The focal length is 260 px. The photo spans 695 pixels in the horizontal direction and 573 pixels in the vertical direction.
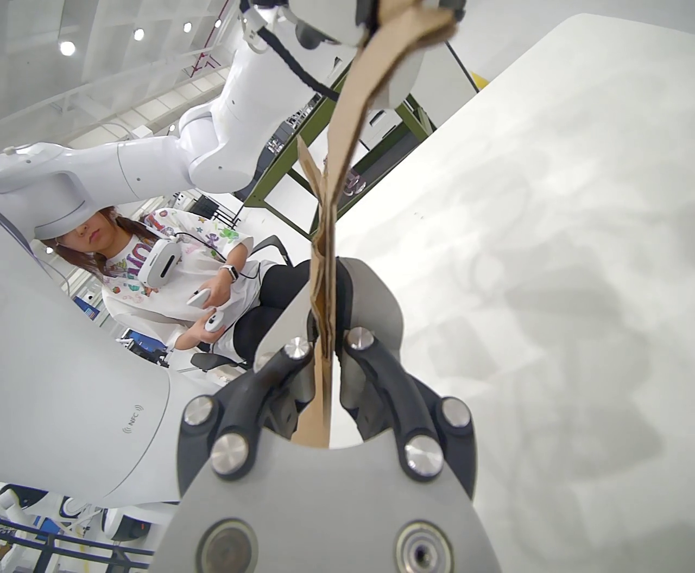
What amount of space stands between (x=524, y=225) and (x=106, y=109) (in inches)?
272.82

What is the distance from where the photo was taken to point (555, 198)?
247mm

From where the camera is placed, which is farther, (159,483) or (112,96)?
(112,96)

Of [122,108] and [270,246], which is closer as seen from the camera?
[270,246]

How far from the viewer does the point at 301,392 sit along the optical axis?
0.083 m

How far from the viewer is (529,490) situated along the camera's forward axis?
15.9cm

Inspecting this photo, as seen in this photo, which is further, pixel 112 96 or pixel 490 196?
pixel 112 96

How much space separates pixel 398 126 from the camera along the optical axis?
1055 mm

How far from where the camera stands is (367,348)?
84mm

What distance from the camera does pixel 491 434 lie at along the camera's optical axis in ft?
0.639

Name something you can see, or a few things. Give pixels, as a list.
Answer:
- cardboard sheet (348, 135)

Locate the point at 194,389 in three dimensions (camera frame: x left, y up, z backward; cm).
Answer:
(26.6, -21.1, -46.9)

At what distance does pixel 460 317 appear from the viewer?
27.1 cm

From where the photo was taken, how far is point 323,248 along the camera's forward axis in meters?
0.091

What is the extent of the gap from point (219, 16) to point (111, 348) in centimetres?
787.6

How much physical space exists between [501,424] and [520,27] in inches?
85.82

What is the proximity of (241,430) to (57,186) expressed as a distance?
52.9cm

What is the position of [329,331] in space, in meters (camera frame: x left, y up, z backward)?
(0.004, -0.021, -0.095)
